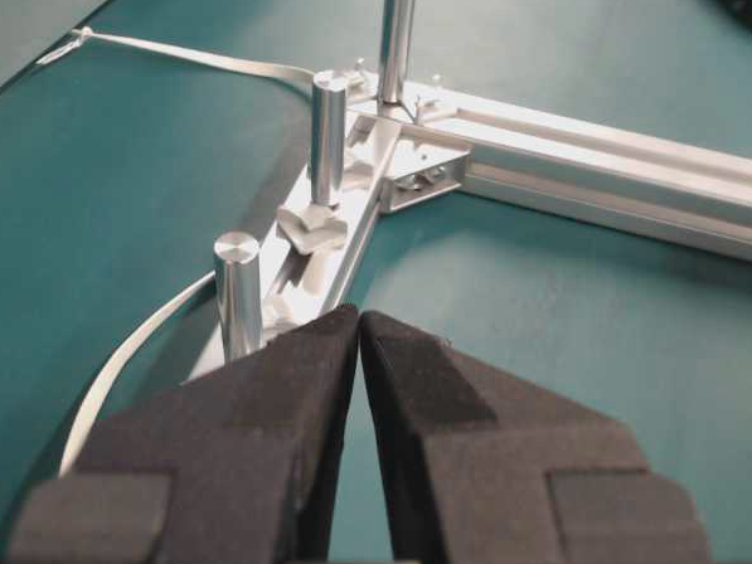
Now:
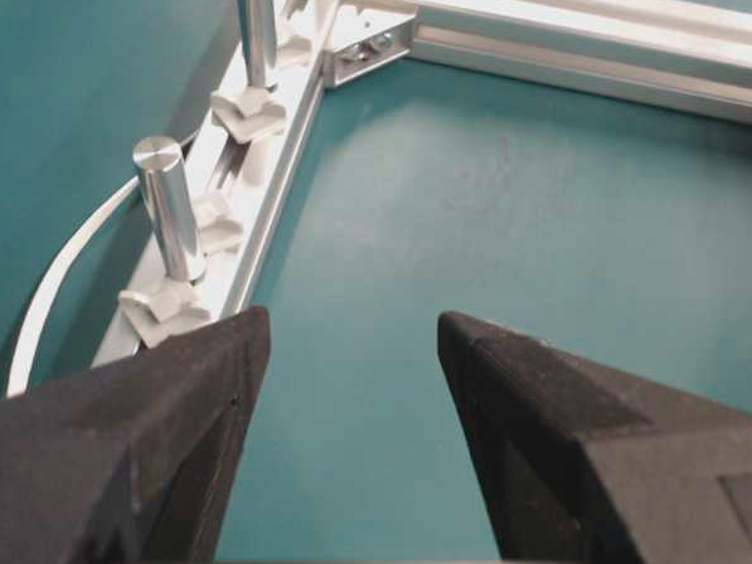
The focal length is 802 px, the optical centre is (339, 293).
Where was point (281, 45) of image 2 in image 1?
[346, 169]
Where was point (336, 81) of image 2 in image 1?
[392, 207]
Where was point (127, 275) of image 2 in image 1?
[185, 373]
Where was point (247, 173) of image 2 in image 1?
[307, 282]
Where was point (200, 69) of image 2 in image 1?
[262, 191]
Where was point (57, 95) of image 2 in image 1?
[126, 205]
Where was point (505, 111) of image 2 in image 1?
[552, 245]
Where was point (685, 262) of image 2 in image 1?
[733, 397]
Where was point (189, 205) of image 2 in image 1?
[258, 300]
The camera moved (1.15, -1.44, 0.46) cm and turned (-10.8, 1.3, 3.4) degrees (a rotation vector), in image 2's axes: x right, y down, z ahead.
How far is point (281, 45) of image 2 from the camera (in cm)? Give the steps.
In image 1: (346, 169)
Lens distortion: small
Corrected for the turn = (346, 169) rotated by (10.8, -1.3, -3.4) degrees = (315, 8)
Shift in y = 8 - 45 = -37 px
Pixels from centre = 8 - 293 = -285 px
Depth = (focal length × move down - pixels from centre × move ahead) / shift = (802 × (-1.44) - (-285) × 0.46) / (-37) = (-1154.88 - (-131.1)) / (-37) = -1023.78 / (-37) = 27.7 cm
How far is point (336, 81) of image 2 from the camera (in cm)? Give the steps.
In image 1: (392, 207)
Lens distortion: small
Corrected for the turn = (392, 207) rotated by (10.8, -1.3, -3.4) degrees = (365, 47)
Shift in y = 47 - 81 = -34 px
Pixels from centre = 47 - 293 = -246 px
Depth = (focal length × move down - pixels from centre × move ahead) / shift = (802 × (-1.44) - (-246) × 0.46) / (-34) = (-1154.88 - (-113.16)) / (-34) = -1041.72 / (-34) = 30.6 cm
